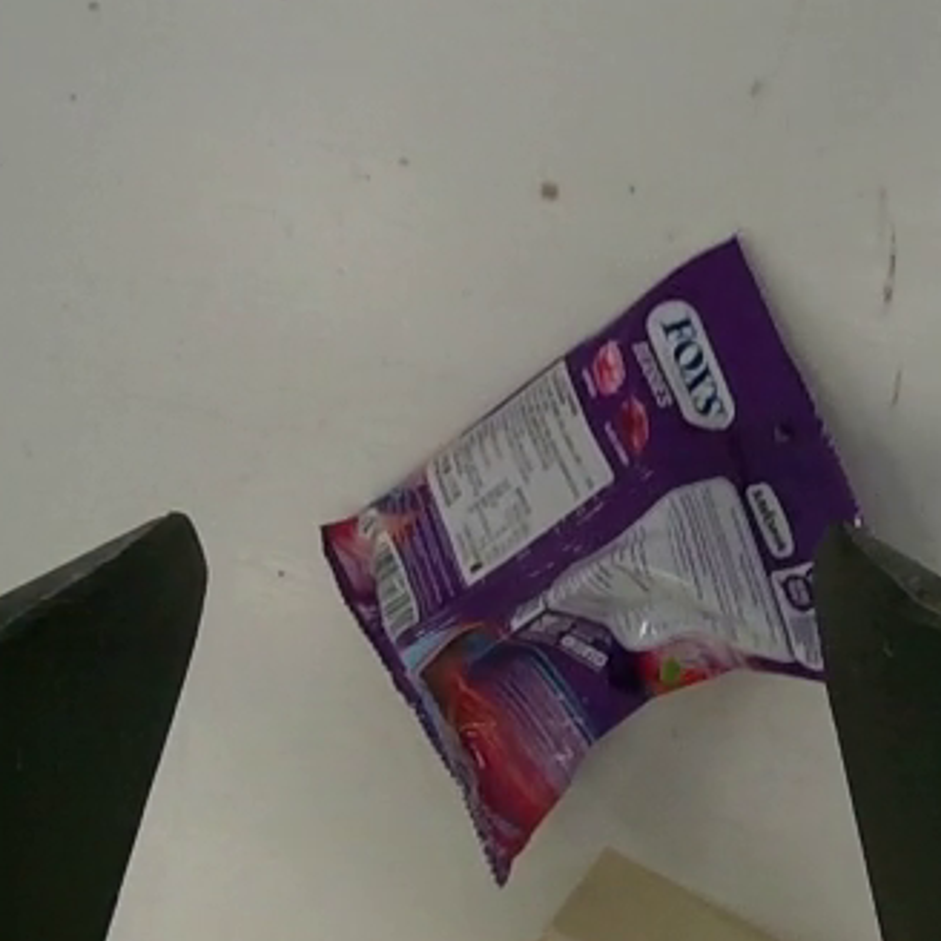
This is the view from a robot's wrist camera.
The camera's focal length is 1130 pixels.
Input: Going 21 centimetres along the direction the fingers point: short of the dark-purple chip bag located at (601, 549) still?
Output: no
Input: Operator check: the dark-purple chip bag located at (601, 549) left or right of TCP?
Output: right
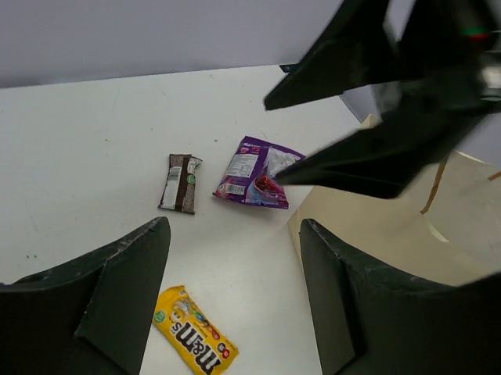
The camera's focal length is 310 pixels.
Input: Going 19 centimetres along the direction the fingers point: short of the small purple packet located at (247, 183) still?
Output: yes
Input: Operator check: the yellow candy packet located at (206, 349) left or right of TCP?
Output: left
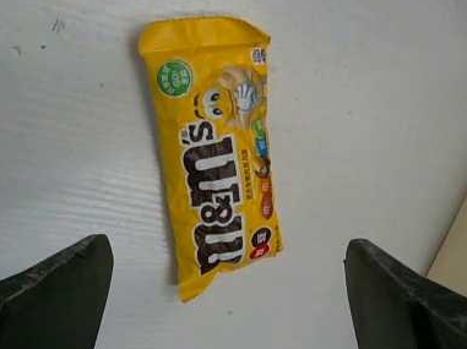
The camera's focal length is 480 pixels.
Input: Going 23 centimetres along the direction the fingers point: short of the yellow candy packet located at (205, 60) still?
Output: no
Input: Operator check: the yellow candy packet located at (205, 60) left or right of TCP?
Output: left
